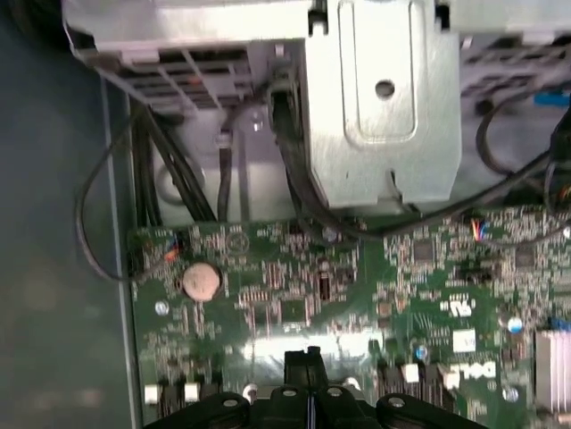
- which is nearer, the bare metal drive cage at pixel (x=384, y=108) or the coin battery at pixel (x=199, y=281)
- the bare metal drive cage
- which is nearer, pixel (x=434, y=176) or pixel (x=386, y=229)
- pixel (x=434, y=176)
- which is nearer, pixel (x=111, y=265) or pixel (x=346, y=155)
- pixel (x=346, y=155)
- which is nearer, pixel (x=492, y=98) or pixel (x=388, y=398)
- pixel (x=388, y=398)
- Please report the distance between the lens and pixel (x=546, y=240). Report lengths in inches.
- 7.8 inches
